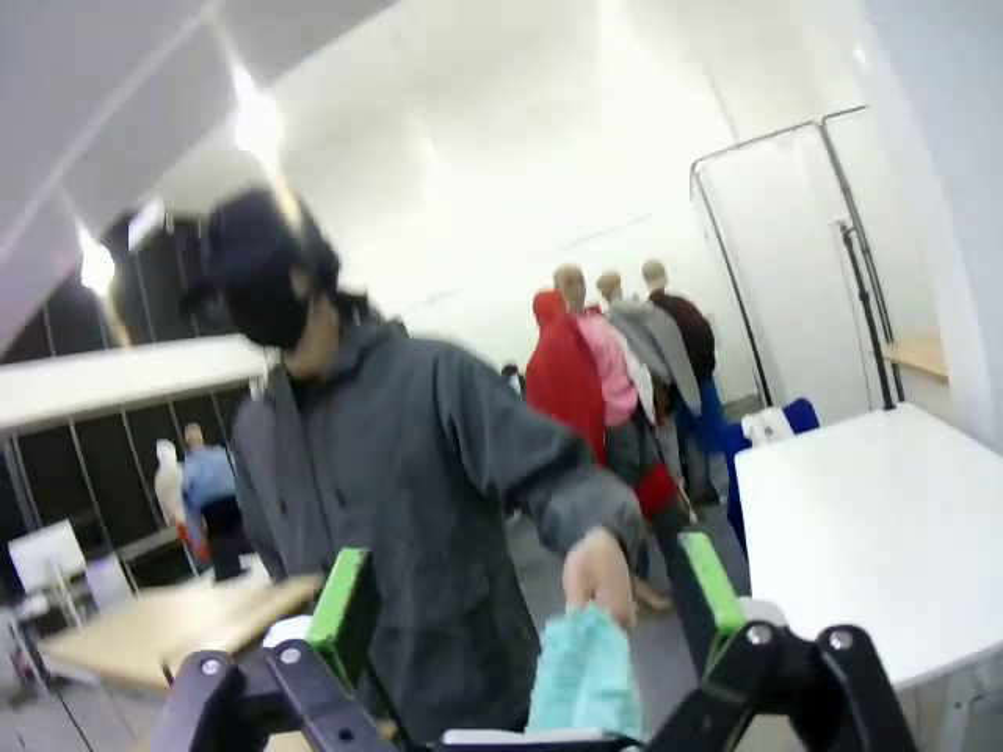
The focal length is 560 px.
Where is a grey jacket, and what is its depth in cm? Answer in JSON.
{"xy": [649, 329], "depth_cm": 324.7}
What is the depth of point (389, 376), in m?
0.76
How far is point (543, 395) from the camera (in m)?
2.40
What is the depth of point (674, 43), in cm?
542.2
